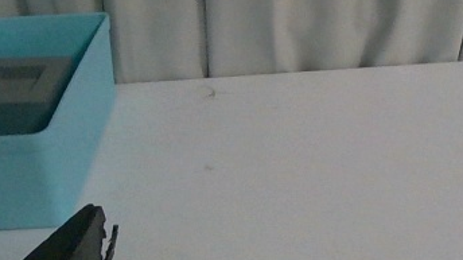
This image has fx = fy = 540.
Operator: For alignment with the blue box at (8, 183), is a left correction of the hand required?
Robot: yes
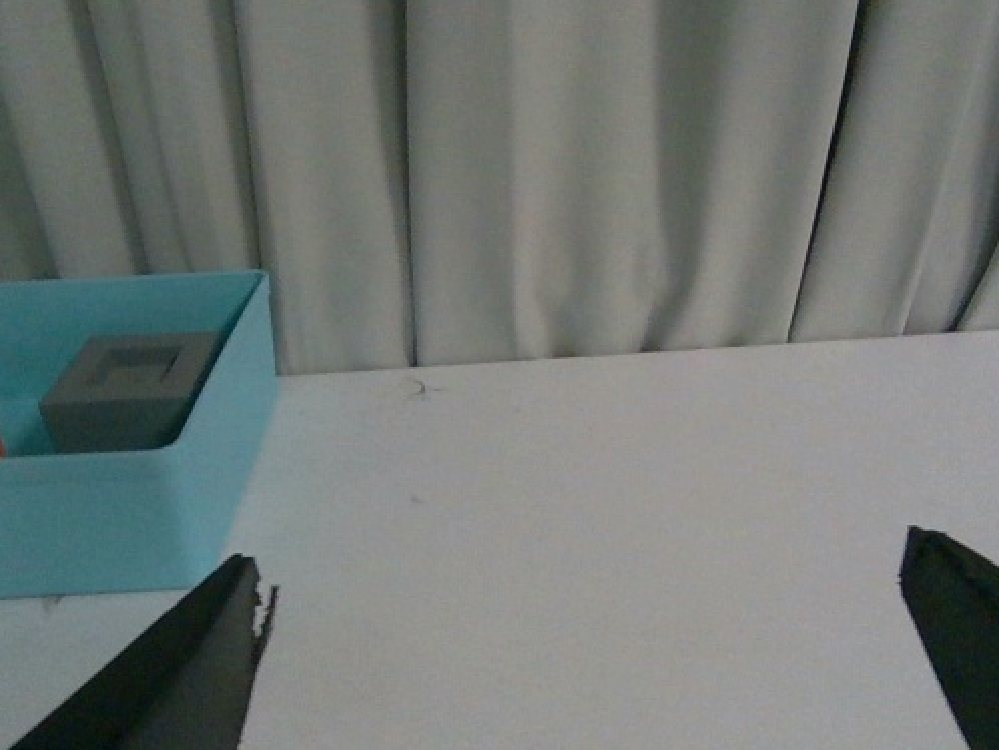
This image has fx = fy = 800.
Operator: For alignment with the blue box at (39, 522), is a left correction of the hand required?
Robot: yes
